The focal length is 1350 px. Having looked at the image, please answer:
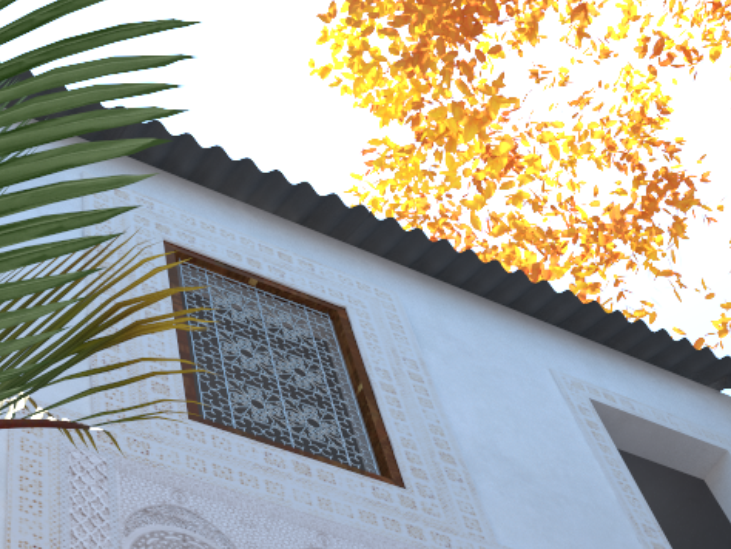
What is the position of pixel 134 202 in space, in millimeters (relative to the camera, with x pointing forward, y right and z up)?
(4321, -727, 222)

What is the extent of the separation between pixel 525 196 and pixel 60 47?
8.16 m

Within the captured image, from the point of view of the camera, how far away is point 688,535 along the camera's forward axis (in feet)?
19.6

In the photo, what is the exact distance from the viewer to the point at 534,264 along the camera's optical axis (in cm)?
937

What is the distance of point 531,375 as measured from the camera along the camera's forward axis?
187 inches

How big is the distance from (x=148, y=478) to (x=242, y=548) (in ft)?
0.89

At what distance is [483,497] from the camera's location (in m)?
3.80

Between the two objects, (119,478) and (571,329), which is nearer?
(119,478)

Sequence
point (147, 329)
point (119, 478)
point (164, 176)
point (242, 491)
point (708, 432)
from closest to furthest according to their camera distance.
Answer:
point (147, 329)
point (119, 478)
point (242, 491)
point (164, 176)
point (708, 432)

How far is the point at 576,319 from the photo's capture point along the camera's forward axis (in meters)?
5.34

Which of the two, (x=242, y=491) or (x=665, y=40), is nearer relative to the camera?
(x=242, y=491)

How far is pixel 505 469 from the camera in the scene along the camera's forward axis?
4.02 meters

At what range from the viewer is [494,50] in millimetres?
9504

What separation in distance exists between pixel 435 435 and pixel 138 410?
1034 millimetres

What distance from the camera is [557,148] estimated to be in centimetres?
936

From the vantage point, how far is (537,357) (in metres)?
4.93

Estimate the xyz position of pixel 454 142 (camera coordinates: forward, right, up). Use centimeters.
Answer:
(974, 61, 90)

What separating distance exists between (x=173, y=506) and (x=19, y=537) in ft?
1.45

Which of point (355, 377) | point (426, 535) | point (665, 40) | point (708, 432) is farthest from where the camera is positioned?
point (665, 40)

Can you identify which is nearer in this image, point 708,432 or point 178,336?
point 178,336

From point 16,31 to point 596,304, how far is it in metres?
4.46

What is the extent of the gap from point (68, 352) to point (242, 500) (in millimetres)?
2023

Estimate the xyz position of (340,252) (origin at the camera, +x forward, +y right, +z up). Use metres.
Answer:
(4.85, -0.09, 0.07)
